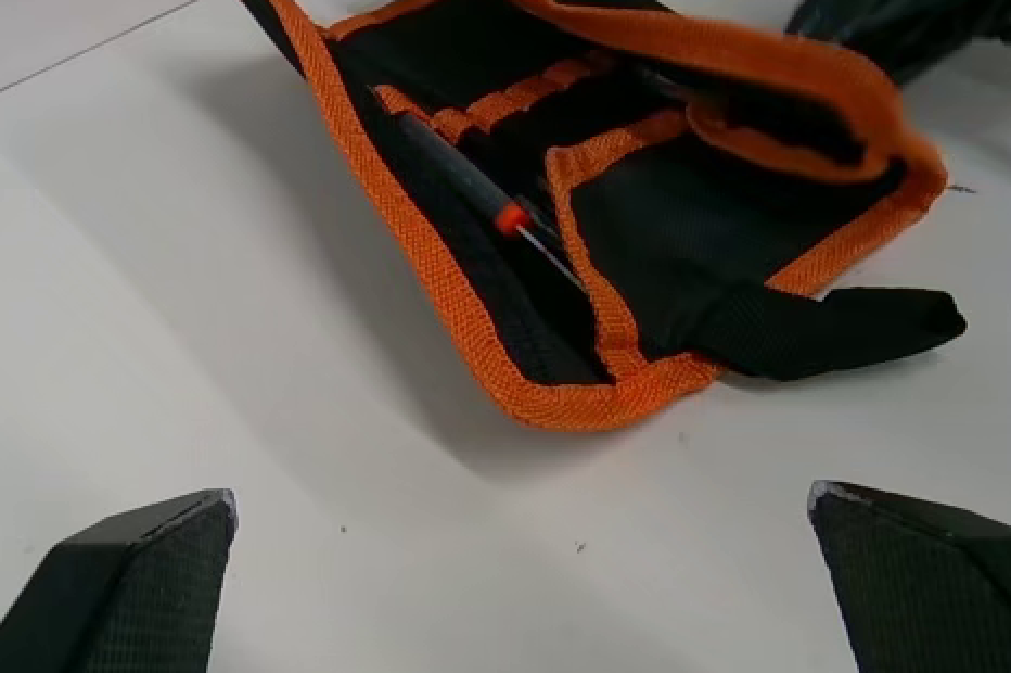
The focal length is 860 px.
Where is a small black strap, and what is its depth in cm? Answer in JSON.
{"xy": [766, 333], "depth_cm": 18.2}
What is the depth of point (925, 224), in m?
0.208
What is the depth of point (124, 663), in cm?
7.0
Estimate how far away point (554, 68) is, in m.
0.239
